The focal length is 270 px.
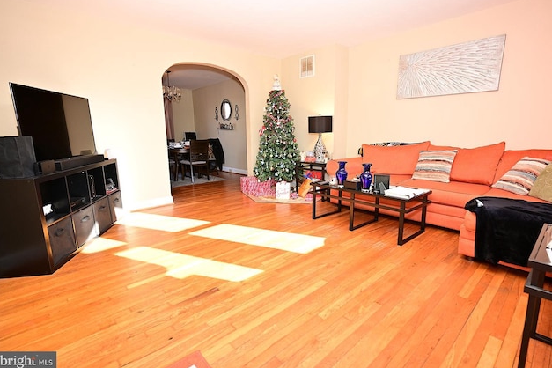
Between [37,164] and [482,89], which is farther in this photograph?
[482,89]

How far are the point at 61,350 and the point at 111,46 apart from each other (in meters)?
3.56

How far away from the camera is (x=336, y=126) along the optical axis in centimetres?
469

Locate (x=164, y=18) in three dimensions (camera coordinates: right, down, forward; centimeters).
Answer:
(-141, -209, 344)

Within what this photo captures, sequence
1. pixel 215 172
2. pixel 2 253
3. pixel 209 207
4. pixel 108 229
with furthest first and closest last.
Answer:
pixel 215 172
pixel 209 207
pixel 108 229
pixel 2 253

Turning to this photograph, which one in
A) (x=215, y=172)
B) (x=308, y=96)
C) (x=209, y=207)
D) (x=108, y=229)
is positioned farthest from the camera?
(x=215, y=172)

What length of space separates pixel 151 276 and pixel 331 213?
2.32 meters

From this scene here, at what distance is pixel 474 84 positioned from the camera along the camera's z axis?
343 centimetres

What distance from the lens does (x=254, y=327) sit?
5.17 ft

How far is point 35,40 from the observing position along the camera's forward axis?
9.94ft

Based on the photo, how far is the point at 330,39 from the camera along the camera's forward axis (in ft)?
14.0

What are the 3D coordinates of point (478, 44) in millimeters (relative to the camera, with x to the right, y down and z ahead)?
(2493, -1718, 3345)

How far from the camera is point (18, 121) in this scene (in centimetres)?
228

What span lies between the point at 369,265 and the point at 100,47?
4047 millimetres

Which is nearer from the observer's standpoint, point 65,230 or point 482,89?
point 65,230

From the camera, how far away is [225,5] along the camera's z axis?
10.2ft

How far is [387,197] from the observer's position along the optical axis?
2.68 metres

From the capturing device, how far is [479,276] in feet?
6.85

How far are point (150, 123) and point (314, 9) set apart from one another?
2.71 m

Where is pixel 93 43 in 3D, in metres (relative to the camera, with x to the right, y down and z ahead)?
(-2.28, -1.76, 3.43)

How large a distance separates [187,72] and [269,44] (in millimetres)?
2783

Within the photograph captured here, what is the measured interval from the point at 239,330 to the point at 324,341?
0.48 metres

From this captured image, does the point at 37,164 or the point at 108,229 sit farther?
the point at 108,229
